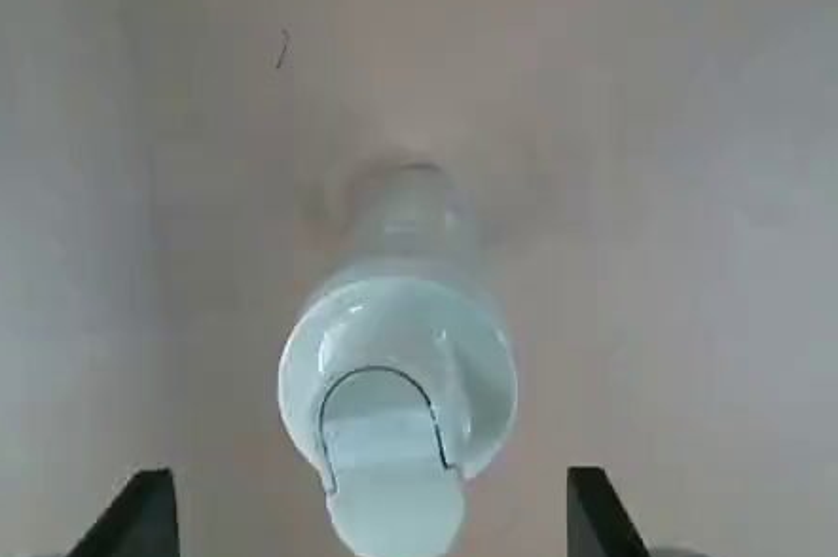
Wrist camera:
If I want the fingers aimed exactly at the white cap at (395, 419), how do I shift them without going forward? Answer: right 0.4 centimeters / up 1.5 centimeters
